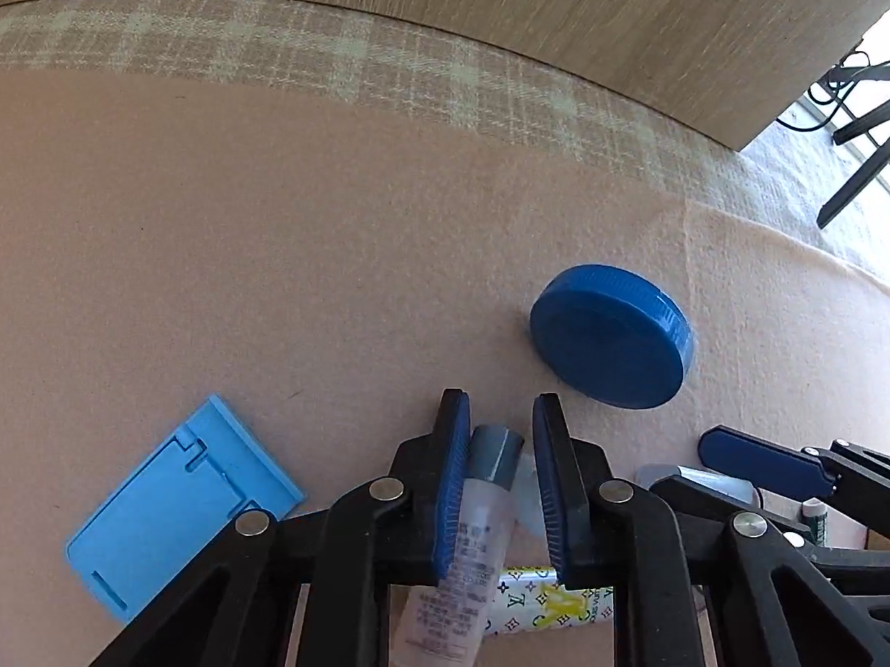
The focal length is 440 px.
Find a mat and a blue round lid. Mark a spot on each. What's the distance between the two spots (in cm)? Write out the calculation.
Mat: at (210, 229), depth ≈ 11.0 cm
Blue round lid: at (610, 334), depth ≈ 11.6 cm
Gap in the image plane ≈ 11.9 cm
Depth gap = 11.6 - 11.0 = 0.6 cm
Straight-line distance = √(gap in the image plane² + depth gap²) = √(11.9² + 0.6²) = 11.9 cm
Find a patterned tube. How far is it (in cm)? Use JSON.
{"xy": [549, 604], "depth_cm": 11.0}
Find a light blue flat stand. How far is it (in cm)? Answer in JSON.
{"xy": [181, 500], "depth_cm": 8.3}
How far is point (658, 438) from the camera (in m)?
0.156
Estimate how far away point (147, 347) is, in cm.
9.4
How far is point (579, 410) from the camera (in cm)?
14.5
